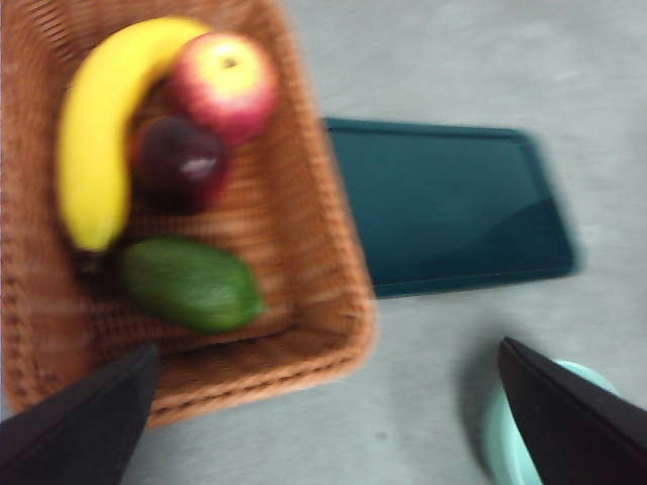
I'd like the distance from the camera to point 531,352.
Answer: Along the camera's viewing axis, point 531,352 is 0.111 metres out.
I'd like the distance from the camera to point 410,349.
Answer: Along the camera's viewing axis, point 410,349 is 0.358 metres out.
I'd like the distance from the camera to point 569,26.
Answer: Along the camera's viewing axis, point 569,26 is 0.599 metres out.
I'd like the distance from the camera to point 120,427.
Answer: Along the camera's viewing axis, point 120,427 is 0.104 metres out.
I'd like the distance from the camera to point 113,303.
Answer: Along the camera's viewing axis, point 113,303 is 0.287 metres out.
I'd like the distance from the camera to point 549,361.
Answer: Along the camera's viewing axis, point 549,361 is 0.106 metres out.
